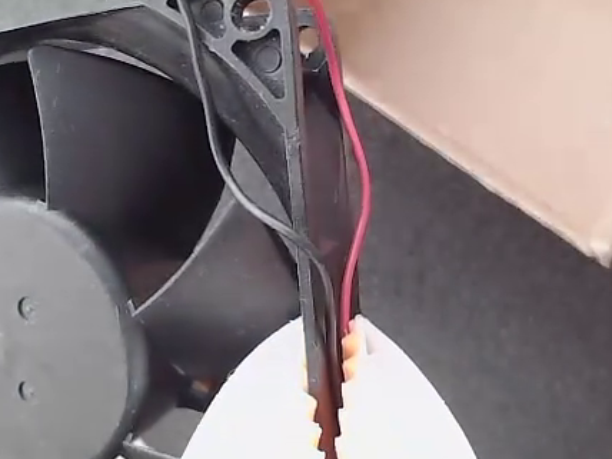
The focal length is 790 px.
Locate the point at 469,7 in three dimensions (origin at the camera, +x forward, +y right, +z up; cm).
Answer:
(28.5, 6.2, 8.4)

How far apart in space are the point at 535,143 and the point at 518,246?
0.124ft

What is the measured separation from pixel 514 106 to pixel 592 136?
32 mm

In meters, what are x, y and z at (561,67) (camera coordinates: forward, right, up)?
(0.271, 0.093, 0.059)

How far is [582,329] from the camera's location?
0.875ft

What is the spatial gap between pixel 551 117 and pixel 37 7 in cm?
25.7

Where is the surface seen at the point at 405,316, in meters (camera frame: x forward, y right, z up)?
(0.292, 0.037, -0.033)

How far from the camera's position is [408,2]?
29.4 cm

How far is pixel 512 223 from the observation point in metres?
0.278

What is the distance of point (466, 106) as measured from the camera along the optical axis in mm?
284

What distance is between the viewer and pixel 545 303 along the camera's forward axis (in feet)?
0.894

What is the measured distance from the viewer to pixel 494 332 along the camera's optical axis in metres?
0.279

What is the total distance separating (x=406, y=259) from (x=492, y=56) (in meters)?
0.083

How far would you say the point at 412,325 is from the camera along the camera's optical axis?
0.291 meters

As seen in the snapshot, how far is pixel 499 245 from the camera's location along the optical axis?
28.0 centimetres

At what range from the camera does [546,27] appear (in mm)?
273

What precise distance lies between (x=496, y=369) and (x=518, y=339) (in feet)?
0.045

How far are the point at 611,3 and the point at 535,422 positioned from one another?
158 mm
